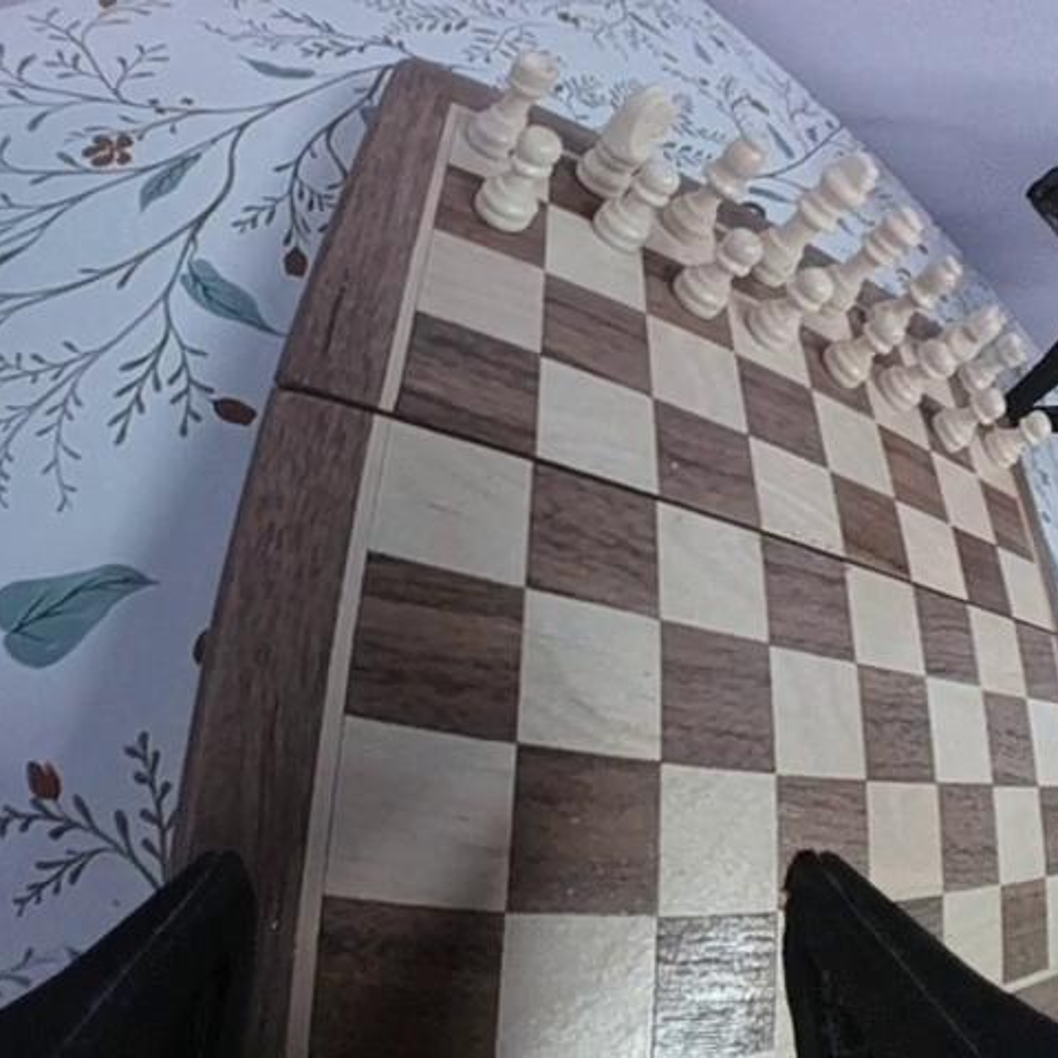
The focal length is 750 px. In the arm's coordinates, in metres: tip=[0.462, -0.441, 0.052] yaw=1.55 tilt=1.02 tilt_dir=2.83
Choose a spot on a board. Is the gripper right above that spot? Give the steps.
Board: at (642, 616)
Going straight down, the gripper lands at: (463, 898)
Offset right in the image ≈ 0.037 m
Offset up in the image ≈ 0.056 m
Image right, in the arm's axes = (cos(yaw), sin(yaw)) = (cos(1.55), sin(1.55)) = (0.021, 1.000)
Image up, in the arm's axes = (-sin(yaw), cos(yaw)) = (-1.000, 0.021)
Move = offset right · image right + offset up · image up = 0.037 · (0.021, 1.000) + 0.056 · (-1.000, 0.021) = (-0.055, 0.038) m
Target = tip + move = (0.462, -0.441) + (-0.055, 0.038) = (0.407, -0.403) m
Distance to move = √((-0.055)² + 0.038²) = 0.067 m
Lined up (within 0.02 m)? 0.067 ≥ 0.02, so no
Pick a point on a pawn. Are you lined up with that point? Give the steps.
Pawn: at (505, 199)
Going straight down, the gripper lands at: (463, 898)
Offset right in the image ≈ 0.001 m
Offset up in the image ≈ 0.158 m
Image right, in the arm's axes = (cos(yaw), sin(yaw)) = (cos(1.55), sin(1.55)) = (0.021, 1.000)
Image up, in the arm's axes = (-sin(yaw), cos(yaw)) = (-1.000, 0.021)
Move = offset right · image right + offset up · image up = 0.001 · (0.021, 1.000) + 0.158 · (-1.000, 0.021) = (-0.158, 0.004) m
Target = tip + move = (0.462, -0.441) + (-0.158, 0.004) = (0.304, -0.437) m
Distance to move = √((-0.158)² + 0.004²) = 0.158 m
Lined up (within 0.02 m)? 0.158 ≥ 0.02, so no
